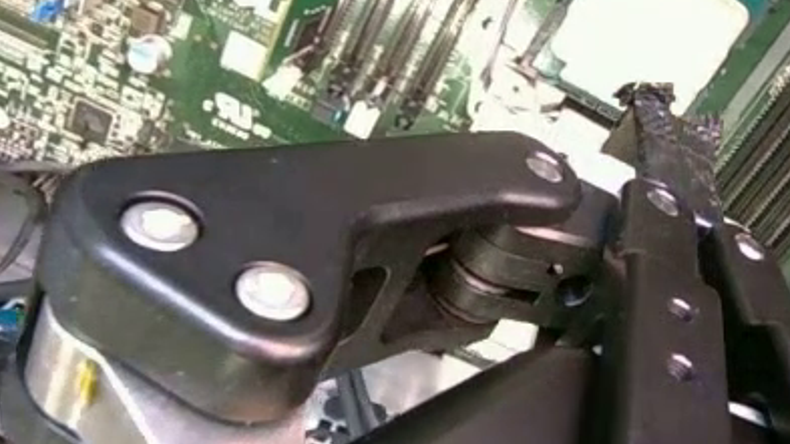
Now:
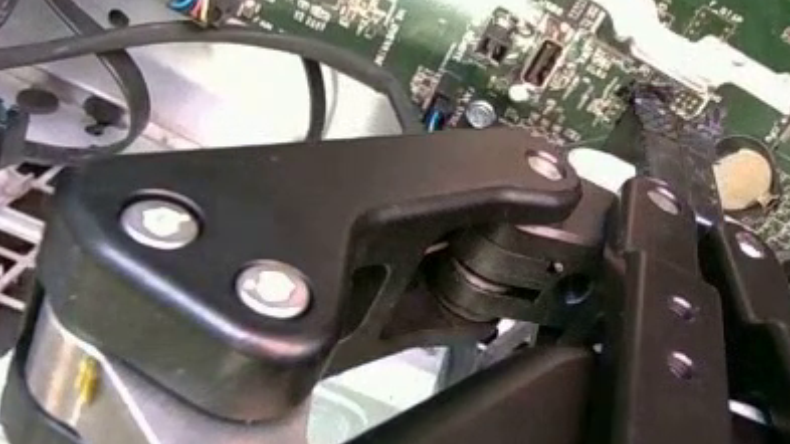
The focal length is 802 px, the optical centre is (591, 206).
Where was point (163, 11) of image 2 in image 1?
hidden
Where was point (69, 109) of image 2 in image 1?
hidden
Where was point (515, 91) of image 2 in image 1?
hidden
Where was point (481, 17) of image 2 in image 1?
hidden
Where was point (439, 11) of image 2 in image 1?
hidden
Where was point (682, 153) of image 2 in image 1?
on the gripper
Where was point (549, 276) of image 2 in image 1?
moved
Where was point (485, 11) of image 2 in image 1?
hidden
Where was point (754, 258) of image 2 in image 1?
on the gripper
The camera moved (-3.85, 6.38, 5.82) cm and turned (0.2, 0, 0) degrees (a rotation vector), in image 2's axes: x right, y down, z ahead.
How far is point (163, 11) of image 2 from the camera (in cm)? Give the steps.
Match in image 1: hidden, so can't triangulate
Depth ≈ 22.1 cm
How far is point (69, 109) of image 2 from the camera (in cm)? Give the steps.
Match in image 1: hidden, so can't triangulate
Depth ≈ 24.0 cm
